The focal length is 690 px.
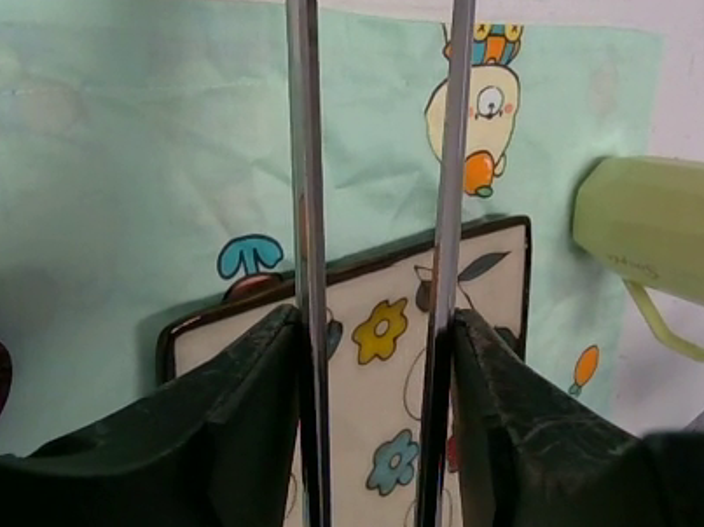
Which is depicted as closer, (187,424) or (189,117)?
(187,424)

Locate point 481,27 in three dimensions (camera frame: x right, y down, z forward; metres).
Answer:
(0.061, -0.112, 0.318)

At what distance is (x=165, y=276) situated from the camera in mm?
242

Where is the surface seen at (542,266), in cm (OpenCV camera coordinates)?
(11.7, 0.2, 41.2)

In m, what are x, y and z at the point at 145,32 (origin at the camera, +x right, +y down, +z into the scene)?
(-0.064, -0.072, 0.215)

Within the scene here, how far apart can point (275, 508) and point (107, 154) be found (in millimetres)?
139

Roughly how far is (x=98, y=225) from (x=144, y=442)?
0.158 metres

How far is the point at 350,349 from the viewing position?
0.998 ft

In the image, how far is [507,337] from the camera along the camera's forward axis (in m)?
0.376

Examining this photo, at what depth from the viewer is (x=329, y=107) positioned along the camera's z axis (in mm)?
270

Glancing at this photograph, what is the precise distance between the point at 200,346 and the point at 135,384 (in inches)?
1.11

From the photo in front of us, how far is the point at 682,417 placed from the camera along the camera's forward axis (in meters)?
0.681

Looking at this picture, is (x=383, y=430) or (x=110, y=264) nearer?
(x=110, y=264)

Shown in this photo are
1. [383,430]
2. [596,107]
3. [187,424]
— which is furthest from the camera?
[596,107]

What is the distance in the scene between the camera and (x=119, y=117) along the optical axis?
0.217 metres

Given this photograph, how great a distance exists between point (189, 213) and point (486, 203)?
0.562 ft

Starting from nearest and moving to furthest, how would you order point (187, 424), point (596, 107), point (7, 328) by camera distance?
point (187, 424), point (7, 328), point (596, 107)

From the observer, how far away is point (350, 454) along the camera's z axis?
12.75 inches

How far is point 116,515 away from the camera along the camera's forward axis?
0.189 ft

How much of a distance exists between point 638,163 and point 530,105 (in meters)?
0.091

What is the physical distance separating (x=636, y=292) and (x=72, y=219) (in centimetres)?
33.9

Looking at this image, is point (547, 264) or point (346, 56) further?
point (547, 264)

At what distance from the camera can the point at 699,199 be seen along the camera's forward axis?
0.358 metres
